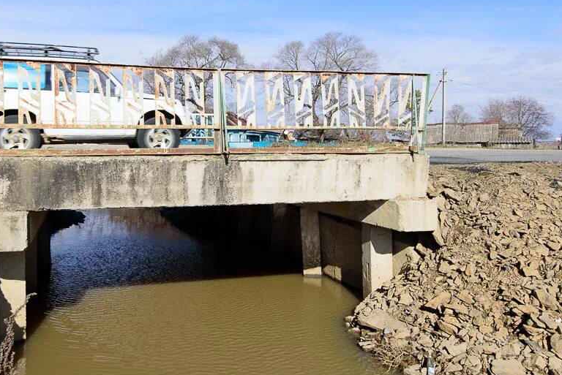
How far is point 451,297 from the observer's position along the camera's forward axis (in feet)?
26.6

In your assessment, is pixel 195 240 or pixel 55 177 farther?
pixel 195 240

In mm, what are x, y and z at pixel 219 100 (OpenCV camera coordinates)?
(-851, -1185, 7721)

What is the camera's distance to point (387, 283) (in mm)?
9751

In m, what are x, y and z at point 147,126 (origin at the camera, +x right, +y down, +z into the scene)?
(-1.80, -0.82, 7.53)

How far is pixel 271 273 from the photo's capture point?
12.9 meters

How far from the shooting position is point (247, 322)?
30.8ft

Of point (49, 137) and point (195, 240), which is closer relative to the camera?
point (49, 137)

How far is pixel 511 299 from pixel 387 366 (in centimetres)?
188

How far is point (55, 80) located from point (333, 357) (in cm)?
539

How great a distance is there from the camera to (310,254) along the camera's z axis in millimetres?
12617

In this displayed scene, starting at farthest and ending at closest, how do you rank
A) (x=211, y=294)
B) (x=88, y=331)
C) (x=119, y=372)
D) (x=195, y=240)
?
(x=195, y=240), (x=211, y=294), (x=88, y=331), (x=119, y=372)

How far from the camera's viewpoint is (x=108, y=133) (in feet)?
28.1

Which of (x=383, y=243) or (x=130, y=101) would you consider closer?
(x=130, y=101)

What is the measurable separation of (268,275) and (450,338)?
5987 millimetres

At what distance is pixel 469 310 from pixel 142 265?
8.55 meters

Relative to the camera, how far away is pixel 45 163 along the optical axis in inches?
287

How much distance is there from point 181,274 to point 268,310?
3434mm

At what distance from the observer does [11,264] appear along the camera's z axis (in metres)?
7.82

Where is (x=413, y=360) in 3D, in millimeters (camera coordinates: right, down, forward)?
(1759, 2314, 7391)

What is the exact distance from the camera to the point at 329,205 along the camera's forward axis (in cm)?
1123

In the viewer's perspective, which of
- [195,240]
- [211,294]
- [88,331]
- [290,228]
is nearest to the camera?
[88,331]

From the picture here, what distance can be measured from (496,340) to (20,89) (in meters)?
6.75
